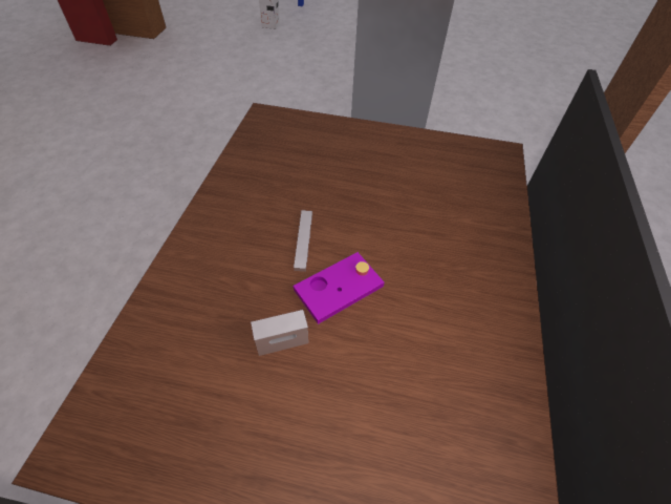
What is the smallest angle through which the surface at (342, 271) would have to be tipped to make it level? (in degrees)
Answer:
0°
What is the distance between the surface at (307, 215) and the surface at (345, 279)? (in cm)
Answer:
22 centimetres
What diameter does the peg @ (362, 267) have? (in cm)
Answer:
3 centimetres
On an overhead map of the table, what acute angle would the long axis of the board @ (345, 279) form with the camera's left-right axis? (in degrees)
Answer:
34°
